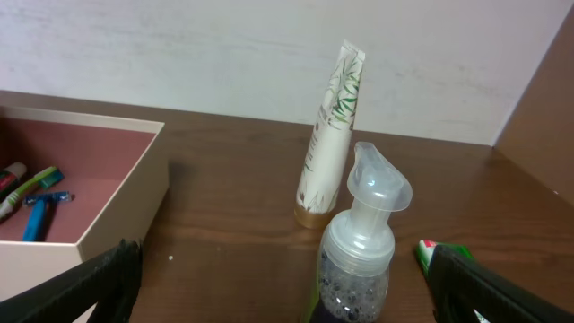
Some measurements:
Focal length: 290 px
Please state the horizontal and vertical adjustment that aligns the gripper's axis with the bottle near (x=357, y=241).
Right 41 mm, down 40 mm.

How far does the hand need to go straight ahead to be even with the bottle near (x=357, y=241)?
About 60 mm.

